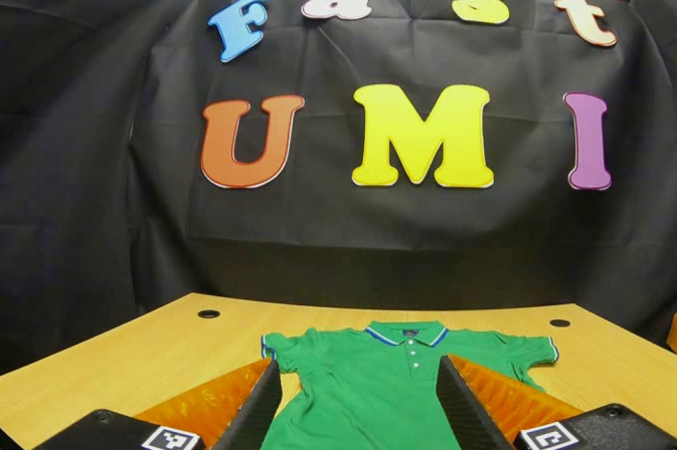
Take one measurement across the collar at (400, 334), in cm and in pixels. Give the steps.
Actual size ≈ 15.0 cm
Edges: (369, 334), (446, 334)
Size in the image = 446 - 369 = 77 px
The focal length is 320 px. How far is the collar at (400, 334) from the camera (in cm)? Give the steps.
Depth = focal length * actual size / size in the image = 320 * 15.0 / 77 = 62.3 cm
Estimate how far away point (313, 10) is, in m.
0.76
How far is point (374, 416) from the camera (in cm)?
32.7
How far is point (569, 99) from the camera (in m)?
0.63
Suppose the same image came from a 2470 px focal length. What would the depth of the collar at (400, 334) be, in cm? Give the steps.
Depth = focal length * actual size / size in the image = 2470 * 15.0 / 77 = 481.2 cm
